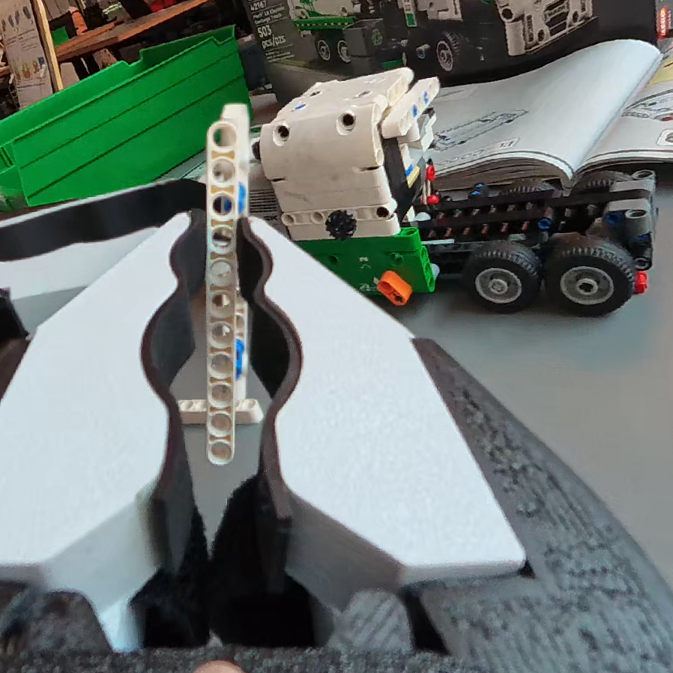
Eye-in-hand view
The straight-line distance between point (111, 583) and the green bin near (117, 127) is 56.4 cm.
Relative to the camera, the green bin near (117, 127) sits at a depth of 54.4 cm.
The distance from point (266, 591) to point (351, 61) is 51.8 cm.
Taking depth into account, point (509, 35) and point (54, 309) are 46.2 cm apart.
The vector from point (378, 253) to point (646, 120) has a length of 17.4 cm.
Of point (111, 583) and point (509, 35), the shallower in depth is point (111, 583).
